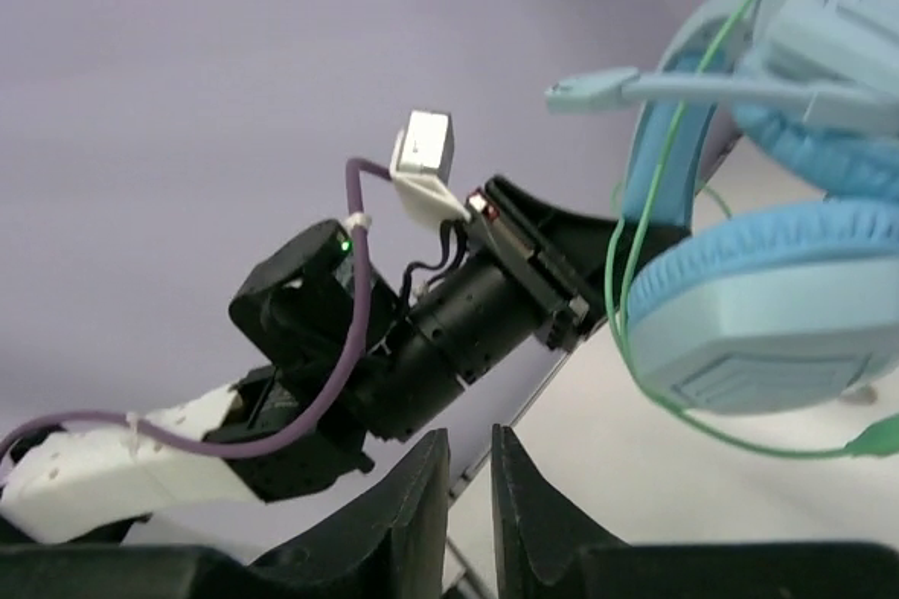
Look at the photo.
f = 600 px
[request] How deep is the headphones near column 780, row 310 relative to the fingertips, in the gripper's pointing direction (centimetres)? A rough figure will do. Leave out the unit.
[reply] 5
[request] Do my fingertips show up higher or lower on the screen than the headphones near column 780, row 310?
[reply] lower
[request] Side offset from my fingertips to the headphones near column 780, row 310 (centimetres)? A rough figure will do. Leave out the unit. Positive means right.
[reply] 9
